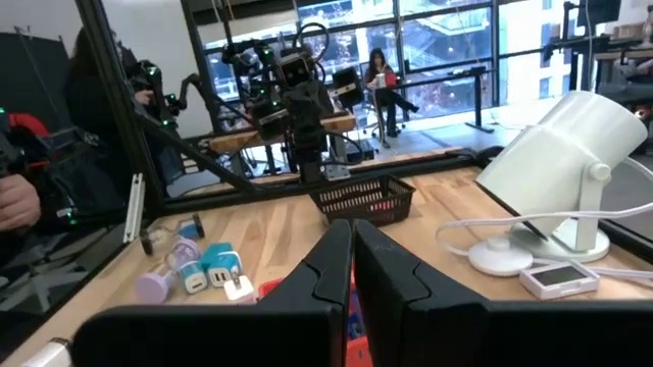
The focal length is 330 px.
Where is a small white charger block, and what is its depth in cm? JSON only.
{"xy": [241, 292], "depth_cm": 35.5}
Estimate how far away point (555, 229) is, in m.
0.402
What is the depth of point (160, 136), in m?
0.698
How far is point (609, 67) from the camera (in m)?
3.009
